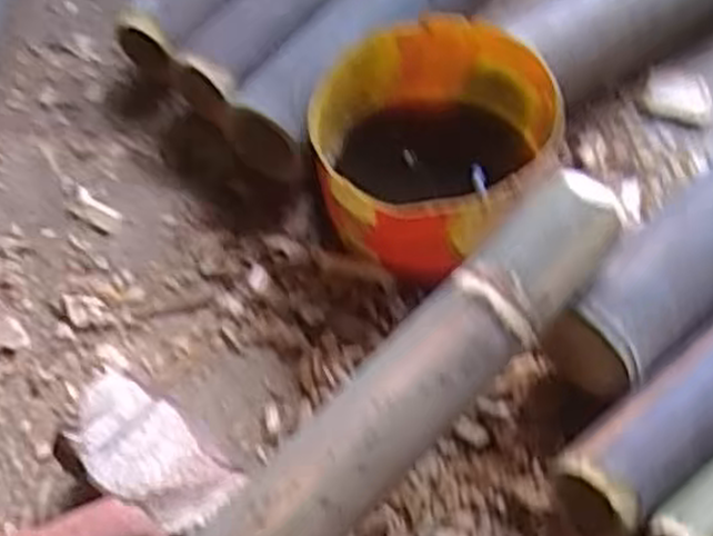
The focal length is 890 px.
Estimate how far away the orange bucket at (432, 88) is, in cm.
57.2
